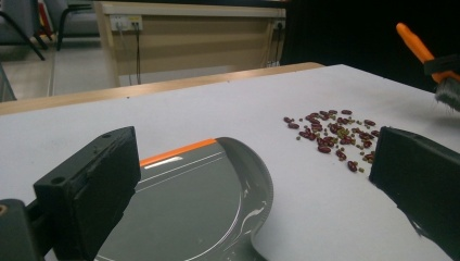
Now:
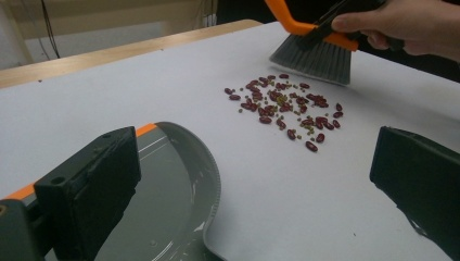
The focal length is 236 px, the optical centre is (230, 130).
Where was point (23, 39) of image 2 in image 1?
[118, 74]
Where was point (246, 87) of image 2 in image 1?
[306, 118]
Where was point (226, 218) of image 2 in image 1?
[274, 234]
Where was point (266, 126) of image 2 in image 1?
[324, 155]
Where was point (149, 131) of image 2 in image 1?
[208, 144]
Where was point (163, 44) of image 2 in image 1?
[229, 78]
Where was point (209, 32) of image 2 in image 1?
[273, 70]
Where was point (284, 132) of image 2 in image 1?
[344, 163]
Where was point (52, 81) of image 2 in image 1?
[137, 98]
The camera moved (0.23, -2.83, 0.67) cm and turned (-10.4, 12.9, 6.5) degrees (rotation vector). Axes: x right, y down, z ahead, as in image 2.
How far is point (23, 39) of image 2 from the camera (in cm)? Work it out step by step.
Match in image 1: (118, 74)
Lens distortion: small
With the camera's turn undone = (118, 74) rotated by (10.4, -12.9, -6.5) degrees = (23, 33)
Parallax in y = 33 - 39 = -6 px, too small to triangulate
Estimated depth ~ 119.8 cm
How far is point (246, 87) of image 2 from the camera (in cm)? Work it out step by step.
Match in image 1: (306, 118)
Lens distortion: small
With the camera's turn undone = (306, 118) rotated by (10.4, -12.9, -6.5) degrees = (248, 70)
Parallax in y = 70 - 87 = -17 px
Pixels from centre = 70 - 130 = -60 px
Depth = (focal length * move down - pixels from centre * move ahead) / parallax = (236 * (-2.83) - (-60) * 0.67) / (-17) = (-667.88 - (-40.2)) / (-17) = -627.68 / (-17) = 36.9 cm
